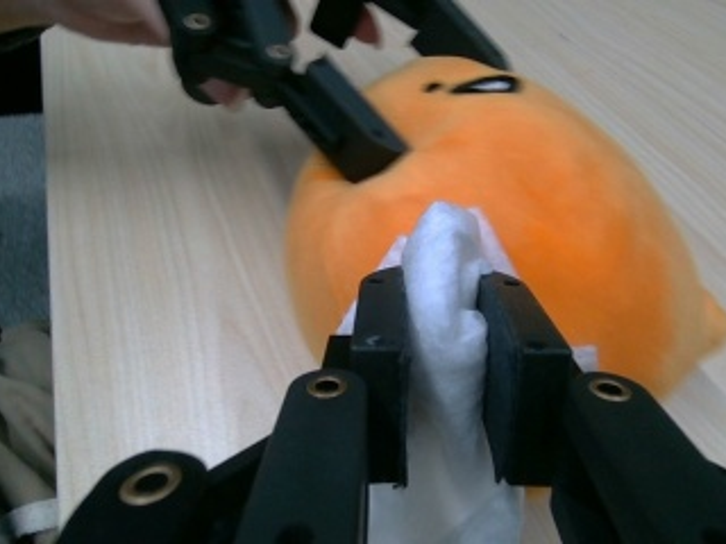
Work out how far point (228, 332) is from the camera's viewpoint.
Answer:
About 208mm.
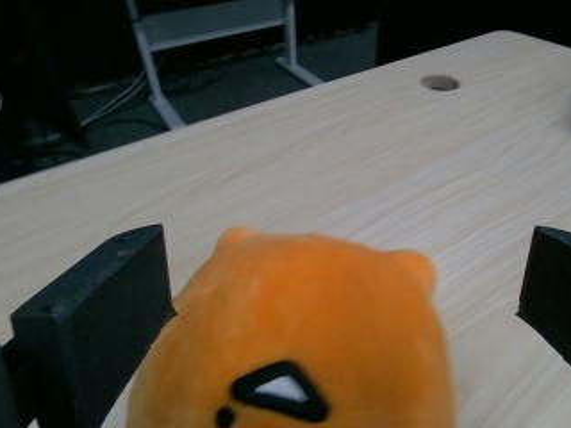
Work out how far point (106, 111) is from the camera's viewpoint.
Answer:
About 1917mm.
